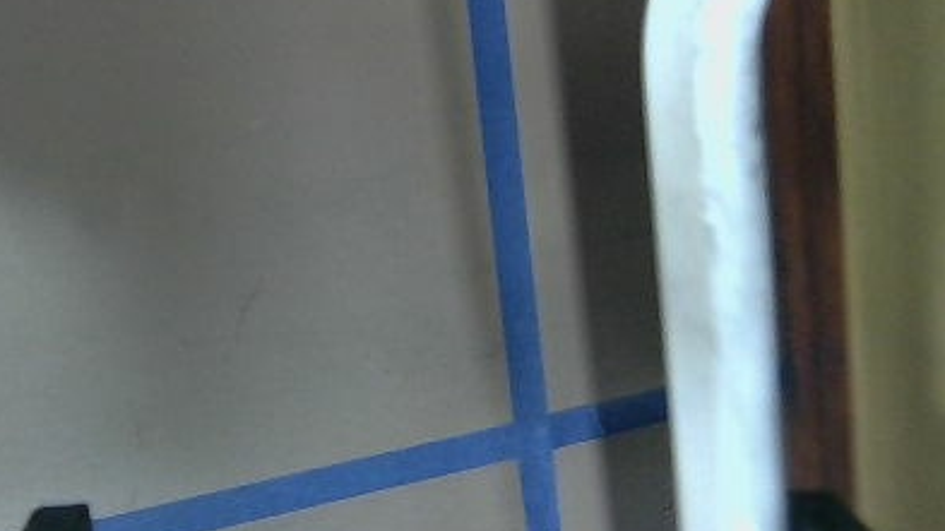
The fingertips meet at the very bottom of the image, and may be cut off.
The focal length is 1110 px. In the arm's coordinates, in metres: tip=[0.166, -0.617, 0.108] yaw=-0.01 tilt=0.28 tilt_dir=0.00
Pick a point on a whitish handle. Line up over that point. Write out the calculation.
Whitish handle: at (720, 265)
Going straight down, the gripper lands at: (264, 314)
Gap right in the image ≈ 0.028 m
Gap up in the image ≈ 0.043 m
Image right, in the arm's axes = (cos(yaw), sin(yaw)) = (cos(-0.01), sin(-0.01)) = (1.000, -0.010)
Image up, in the arm's axes = (-sin(yaw), cos(yaw)) = (0.010, 1.000)
Move = gap right × image right + gap up × image up = 0.028 × (1.000, -0.010) + 0.043 × (0.010, 1.000) = (0.028, 0.043) m
Target = tip + move = (0.166, -0.617) + (0.028, 0.043) = (0.194, -0.574) m
Length of the move = √(0.028² + 0.043²) = 0.051 m
Lined up to begin with (within 0.02 m)? 0.051 ≥ 0.02, so no
